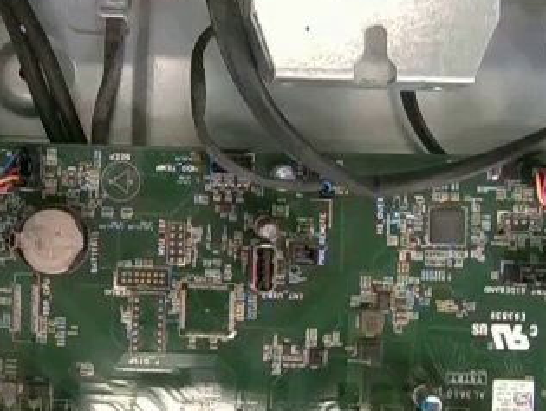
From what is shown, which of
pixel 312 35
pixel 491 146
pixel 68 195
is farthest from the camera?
pixel 491 146

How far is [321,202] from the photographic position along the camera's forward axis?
21.8 centimetres

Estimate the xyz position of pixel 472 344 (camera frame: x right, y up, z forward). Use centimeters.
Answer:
(6.1, -4.3, 22.4)

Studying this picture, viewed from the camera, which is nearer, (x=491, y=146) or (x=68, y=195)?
(x=68, y=195)

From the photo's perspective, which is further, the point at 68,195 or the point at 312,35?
the point at 68,195

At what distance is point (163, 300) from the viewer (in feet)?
0.70

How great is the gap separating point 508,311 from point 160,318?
0.11 meters

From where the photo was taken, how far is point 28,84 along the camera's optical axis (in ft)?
0.71

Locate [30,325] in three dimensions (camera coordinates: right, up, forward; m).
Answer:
(-0.076, -0.038, 0.210)

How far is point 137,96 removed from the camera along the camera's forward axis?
22.6 cm

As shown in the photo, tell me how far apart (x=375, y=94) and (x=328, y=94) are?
1.5 centimetres

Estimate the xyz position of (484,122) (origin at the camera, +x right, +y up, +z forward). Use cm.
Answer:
(6.9, 2.8, 23.6)

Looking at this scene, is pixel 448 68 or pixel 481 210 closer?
pixel 448 68

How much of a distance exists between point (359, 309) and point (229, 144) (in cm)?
6.6

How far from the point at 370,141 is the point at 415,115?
0.68 inches

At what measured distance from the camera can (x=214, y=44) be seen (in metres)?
0.23

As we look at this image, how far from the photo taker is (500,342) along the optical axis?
0.736 ft

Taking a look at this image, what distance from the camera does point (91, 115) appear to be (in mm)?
225

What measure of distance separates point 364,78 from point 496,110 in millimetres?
114

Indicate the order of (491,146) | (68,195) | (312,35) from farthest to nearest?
(491,146) > (68,195) > (312,35)

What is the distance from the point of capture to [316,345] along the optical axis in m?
0.22

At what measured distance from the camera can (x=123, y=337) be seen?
21.3 cm

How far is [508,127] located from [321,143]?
0.06 meters
